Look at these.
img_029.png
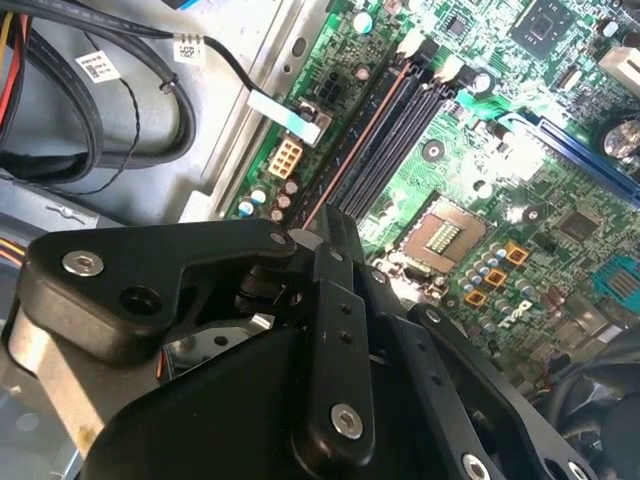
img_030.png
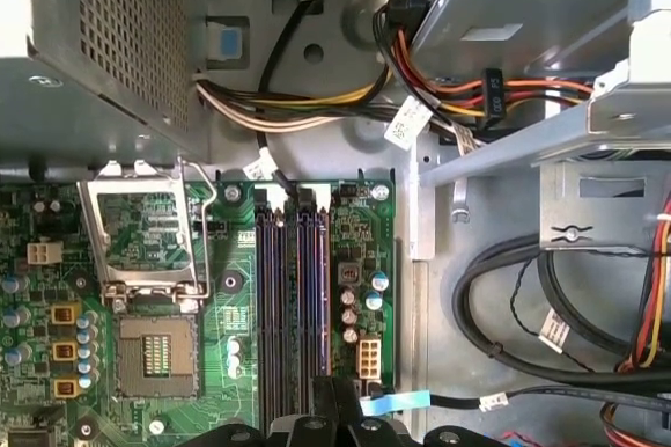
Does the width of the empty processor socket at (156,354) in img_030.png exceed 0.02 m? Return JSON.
{"result": true}
